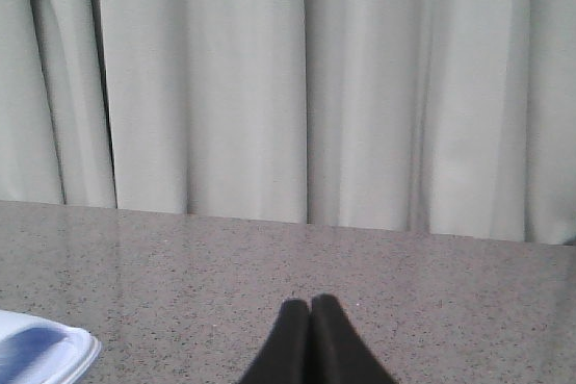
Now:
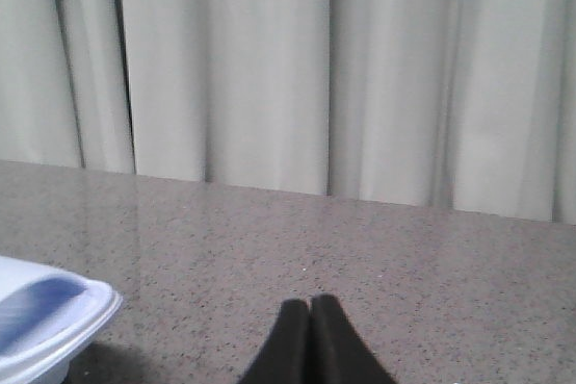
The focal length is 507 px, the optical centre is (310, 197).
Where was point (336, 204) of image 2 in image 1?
[315, 232]
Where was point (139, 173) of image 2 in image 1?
[121, 207]
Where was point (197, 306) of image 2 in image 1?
[177, 344]
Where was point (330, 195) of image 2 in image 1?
[309, 223]
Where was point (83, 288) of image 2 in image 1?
[63, 335]
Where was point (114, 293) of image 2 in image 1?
[94, 340]
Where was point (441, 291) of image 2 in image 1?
[416, 317]
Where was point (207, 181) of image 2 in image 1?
[188, 213]
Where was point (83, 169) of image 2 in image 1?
[65, 205]
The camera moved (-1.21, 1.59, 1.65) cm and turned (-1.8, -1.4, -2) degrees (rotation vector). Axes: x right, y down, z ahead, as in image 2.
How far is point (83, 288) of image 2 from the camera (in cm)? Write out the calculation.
Same point in image 1: (63, 335)
Lens distortion: small
Corrected for the turn = (63, 335) rotated by (1.8, 1.4, 2) degrees = (76, 308)
Shift in y = 308 - 288 = 20 px
Pixels from centre = 308 - 197 = 111 px
Depth = (focal length × move down - pixels from centre × move ahead) / shift = (507 × 1.59 - 111 × 1.65) / 20 = (806.13 - 183.15) / 20 = 622.98 / 20 = 31.1 cm
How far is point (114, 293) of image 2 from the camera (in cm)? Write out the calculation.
Same point in image 1: (94, 340)
Lens distortion: small
Corrected for the turn = (94, 340) rotated by (1.8, 1.4, 2) degrees = (106, 314)
Shift in y = 314 - 293 = 21 px
Pixels from centre = 314 - 197 = 117 px
Depth = (focal length × move down - pixels from centre × move ahead) / shift = (507 × 1.59 - 117 × 1.65) / 21 = (806.13 - 193.05) / 21 = 613.08 / 21 = 29.2 cm
